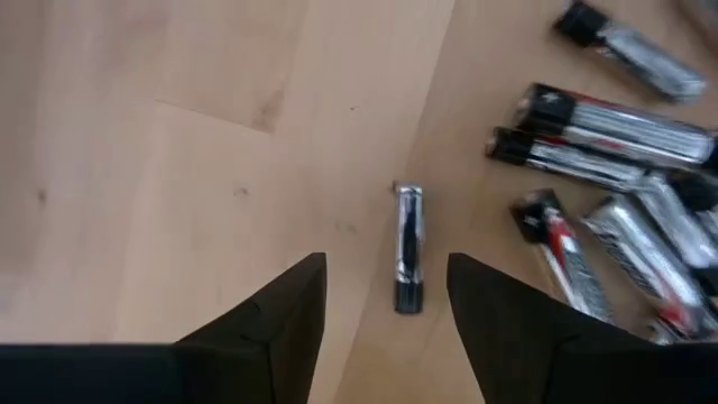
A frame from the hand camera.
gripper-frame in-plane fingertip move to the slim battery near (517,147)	right 1.4 in, up 1.4 in
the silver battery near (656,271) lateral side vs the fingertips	right
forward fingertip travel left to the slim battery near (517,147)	0.4 in
